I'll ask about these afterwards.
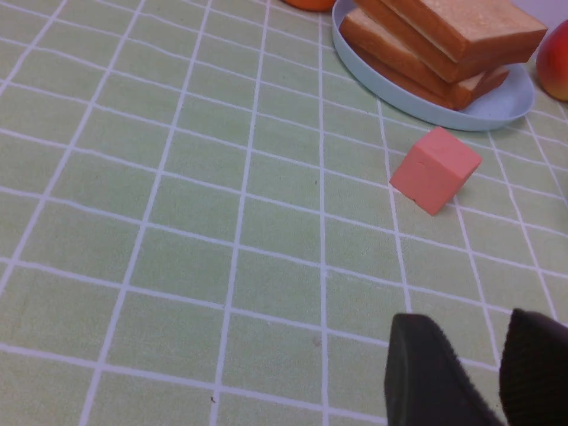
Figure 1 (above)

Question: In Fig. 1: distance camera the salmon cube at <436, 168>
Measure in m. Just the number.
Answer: 0.338

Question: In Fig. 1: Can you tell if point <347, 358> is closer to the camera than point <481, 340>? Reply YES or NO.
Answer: YES.

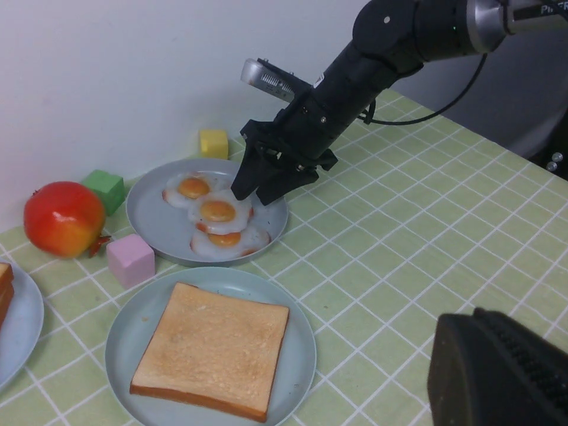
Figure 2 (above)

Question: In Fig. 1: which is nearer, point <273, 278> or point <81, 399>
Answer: point <81, 399>

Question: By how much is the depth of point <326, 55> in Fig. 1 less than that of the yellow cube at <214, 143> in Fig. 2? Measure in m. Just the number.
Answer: 0.241

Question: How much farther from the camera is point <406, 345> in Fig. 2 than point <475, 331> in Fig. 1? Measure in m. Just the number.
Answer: 0.259

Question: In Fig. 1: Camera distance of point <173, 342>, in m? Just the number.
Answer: 0.231

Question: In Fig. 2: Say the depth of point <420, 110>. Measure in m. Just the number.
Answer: 0.973

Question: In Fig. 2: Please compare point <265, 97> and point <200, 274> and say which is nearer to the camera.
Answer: point <200, 274>

